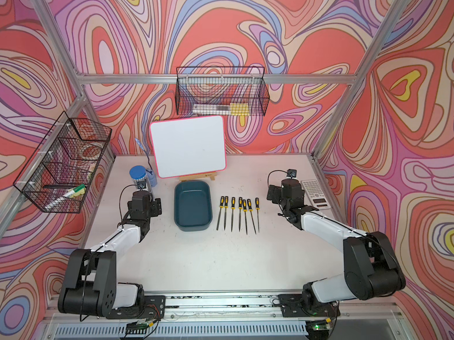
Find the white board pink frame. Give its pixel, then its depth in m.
(191, 146), 1.045 m
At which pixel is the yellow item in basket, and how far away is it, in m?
(241, 107), 0.924 m
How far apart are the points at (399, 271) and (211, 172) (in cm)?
77.8
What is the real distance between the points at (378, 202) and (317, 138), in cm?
49.2
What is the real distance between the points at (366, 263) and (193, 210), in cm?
66.3
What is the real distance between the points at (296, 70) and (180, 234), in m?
0.860
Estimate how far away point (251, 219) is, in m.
0.966
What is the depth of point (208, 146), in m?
1.052
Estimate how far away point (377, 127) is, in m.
0.821
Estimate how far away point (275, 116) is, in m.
1.087
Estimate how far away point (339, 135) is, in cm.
105.5
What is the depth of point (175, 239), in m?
0.921
